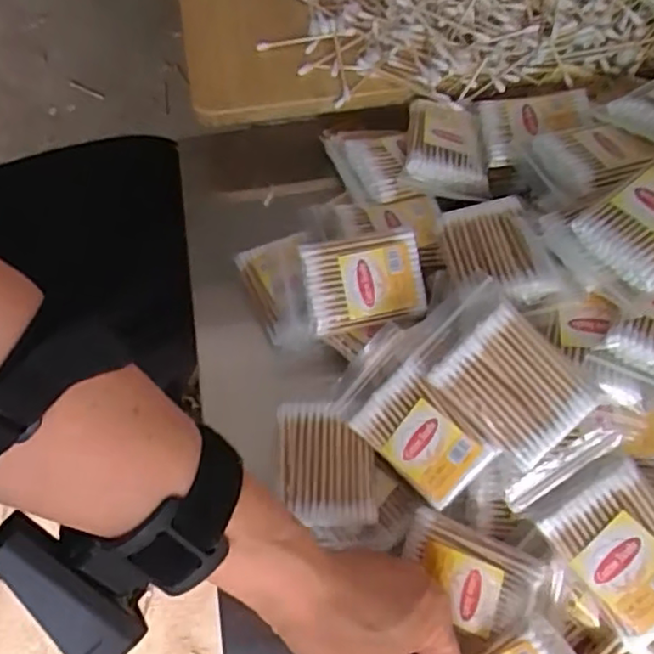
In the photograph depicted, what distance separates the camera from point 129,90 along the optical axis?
1.045m

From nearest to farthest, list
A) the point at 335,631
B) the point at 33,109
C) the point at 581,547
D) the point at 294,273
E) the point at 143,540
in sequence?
the point at 143,540, the point at 335,631, the point at 581,547, the point at 294,273, the point at 33,109

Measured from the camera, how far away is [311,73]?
47.1 centimetres

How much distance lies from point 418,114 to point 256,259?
0.151 meters

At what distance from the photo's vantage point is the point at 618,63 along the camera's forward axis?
46.6 cm

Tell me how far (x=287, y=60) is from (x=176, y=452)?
33.4 cm

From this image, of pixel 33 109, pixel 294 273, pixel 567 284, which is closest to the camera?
pixel 567 284

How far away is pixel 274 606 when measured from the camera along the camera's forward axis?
280 millimetres

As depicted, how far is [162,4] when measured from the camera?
109.2 centimetres

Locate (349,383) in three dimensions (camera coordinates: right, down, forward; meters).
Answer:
(0.013, 0.034, 0.393)

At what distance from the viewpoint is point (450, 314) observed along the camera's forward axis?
361 millimetres

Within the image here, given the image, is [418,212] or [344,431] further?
[418,212]

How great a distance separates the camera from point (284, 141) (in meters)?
0.521

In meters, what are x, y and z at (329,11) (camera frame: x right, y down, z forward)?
(0.002, -0.232, 0.485)

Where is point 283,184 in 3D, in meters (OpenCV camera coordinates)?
(-0.035, -0.115, 0.531)

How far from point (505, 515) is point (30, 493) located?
0.248 meters

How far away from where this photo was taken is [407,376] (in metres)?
0.367

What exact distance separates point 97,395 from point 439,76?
0.346m

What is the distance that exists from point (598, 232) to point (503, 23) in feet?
0.624

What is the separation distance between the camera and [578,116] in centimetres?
43.5

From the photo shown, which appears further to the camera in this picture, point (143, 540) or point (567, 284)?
point (567, 284)

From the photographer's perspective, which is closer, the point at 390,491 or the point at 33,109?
the point at 390,491

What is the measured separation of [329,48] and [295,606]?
0.375m
